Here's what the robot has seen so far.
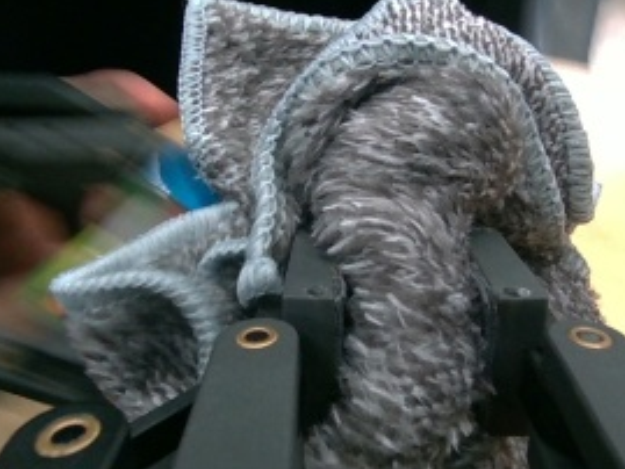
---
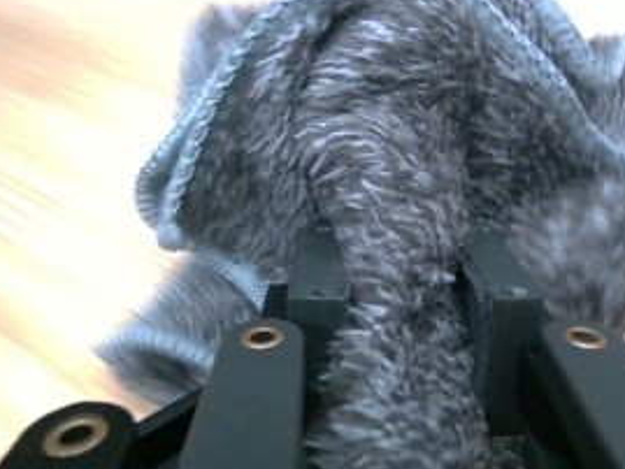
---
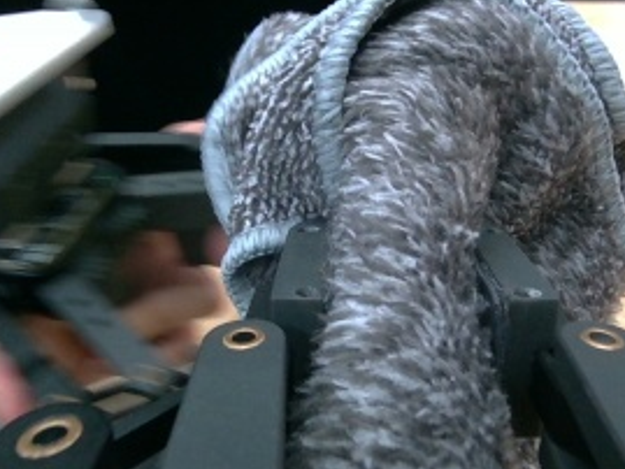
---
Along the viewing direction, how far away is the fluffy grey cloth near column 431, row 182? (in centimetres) 8.0
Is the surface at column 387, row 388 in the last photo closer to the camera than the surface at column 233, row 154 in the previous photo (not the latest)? yes
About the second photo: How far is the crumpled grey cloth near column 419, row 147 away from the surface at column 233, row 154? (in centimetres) 3.5
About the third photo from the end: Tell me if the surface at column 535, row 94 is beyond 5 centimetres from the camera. yes
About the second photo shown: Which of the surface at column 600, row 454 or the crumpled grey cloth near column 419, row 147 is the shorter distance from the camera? surface at column 600, row 454
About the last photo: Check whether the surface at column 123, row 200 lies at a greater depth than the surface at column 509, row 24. yes
